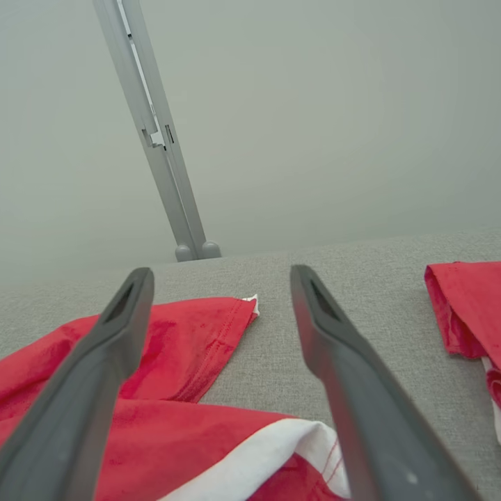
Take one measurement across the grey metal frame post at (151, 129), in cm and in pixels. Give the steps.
Physical size: about 7.3 cm
Endpoints: (138, 134), (173, 122)
Apparent size = sqrt((173 - 138)^2 + (134 - 122)^2) = 37 px
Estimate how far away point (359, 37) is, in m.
0.52
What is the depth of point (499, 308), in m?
0.23
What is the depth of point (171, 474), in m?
0.19
